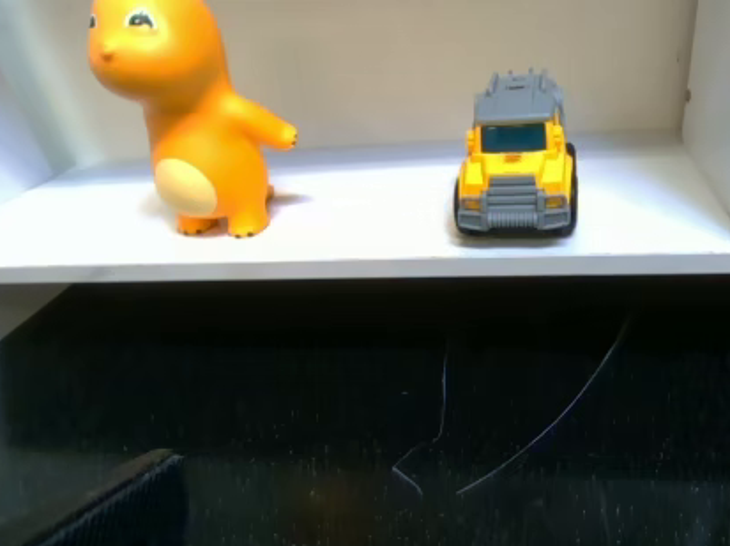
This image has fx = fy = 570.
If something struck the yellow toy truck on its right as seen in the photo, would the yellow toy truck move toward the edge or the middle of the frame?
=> The middle
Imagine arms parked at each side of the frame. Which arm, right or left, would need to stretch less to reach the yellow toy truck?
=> Right
